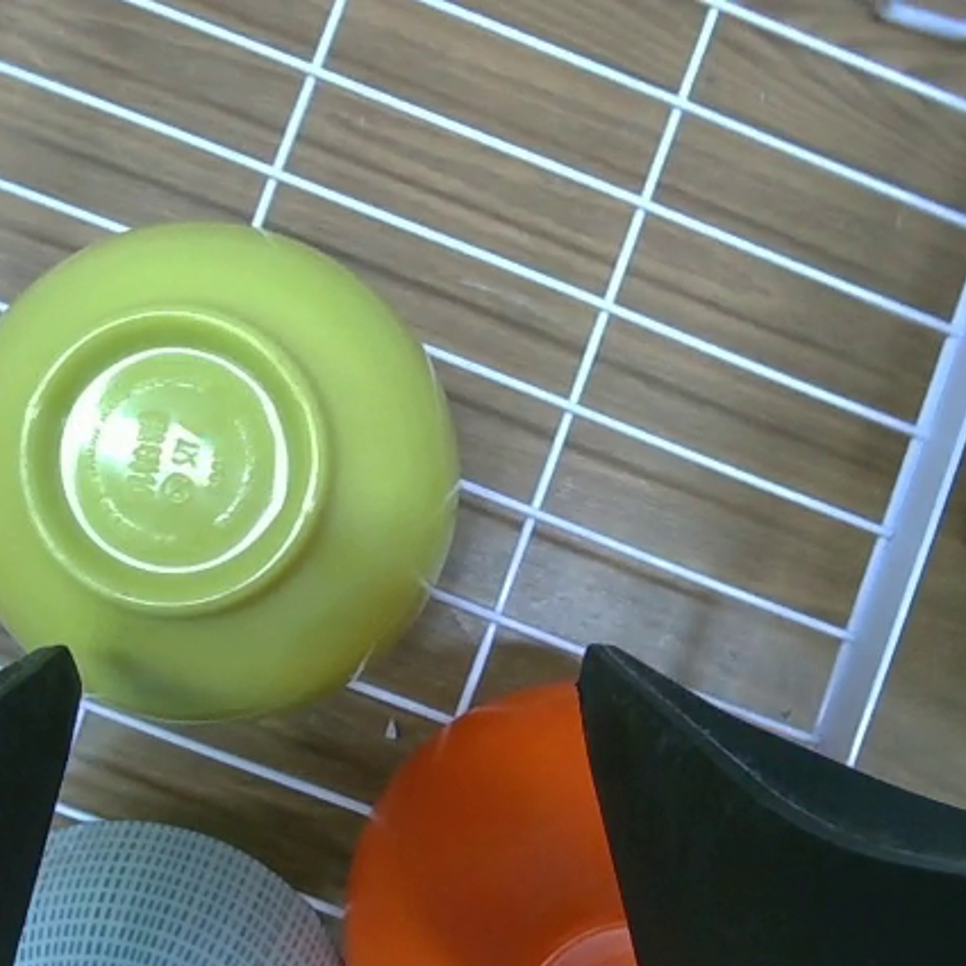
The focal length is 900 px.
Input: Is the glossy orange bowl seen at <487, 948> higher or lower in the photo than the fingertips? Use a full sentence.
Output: In the photo, the glossy orange bowl seen at <487, 948> appears lower than the fingertips.
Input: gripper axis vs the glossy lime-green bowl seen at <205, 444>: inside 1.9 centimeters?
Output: no
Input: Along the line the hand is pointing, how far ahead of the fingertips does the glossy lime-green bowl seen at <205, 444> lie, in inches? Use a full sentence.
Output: In the pointing direction, the distance still to close between the jaws and the glossy lime-green bowl seen at <205, 444> is 1.2 inches.
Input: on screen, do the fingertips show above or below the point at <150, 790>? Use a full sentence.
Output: In the picture, the fingertips are above the point at <150, 790>.
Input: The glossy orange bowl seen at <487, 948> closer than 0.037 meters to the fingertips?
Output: no
